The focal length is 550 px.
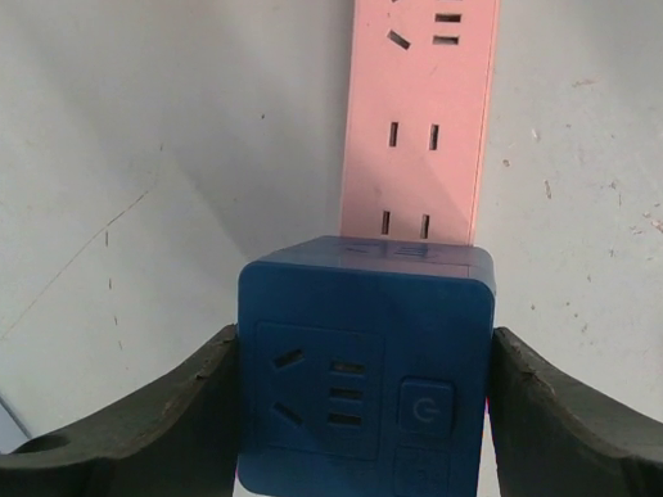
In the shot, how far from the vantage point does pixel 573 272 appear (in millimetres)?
179

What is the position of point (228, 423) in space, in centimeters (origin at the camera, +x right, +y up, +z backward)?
(-2.1, -3.7, -11.7)

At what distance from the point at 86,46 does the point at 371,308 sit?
16.7 centimetres

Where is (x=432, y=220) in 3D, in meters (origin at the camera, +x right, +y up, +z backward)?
(0.030, 0.008, -0.161)

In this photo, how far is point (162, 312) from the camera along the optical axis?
223 mm

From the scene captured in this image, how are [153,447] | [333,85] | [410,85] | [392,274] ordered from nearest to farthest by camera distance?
1. [153,447]
2. [392,274]
3. [410,85]
4. [333,85]

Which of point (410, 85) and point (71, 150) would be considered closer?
point (410, 85)

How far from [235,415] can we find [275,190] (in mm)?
99

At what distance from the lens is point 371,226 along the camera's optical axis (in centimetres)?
16.5

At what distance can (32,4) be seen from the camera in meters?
0.22

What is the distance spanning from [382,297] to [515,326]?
9.7cm

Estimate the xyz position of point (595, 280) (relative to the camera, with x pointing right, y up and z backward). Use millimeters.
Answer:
(88, -11, -177)

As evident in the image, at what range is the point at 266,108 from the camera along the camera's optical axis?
0.20 meters

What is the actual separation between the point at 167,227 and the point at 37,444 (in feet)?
0.47

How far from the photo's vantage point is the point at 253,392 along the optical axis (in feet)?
0.38

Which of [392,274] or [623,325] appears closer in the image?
[392,274]

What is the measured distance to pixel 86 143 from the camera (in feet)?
0.72

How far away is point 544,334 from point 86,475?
0.518 ft

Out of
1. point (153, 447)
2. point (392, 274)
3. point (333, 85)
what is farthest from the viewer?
point (333, 85)

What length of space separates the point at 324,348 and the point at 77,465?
0.184ft

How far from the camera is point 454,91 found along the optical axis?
155 millimetres

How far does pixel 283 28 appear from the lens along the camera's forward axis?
7.60 inches

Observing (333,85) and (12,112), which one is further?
(12,112)
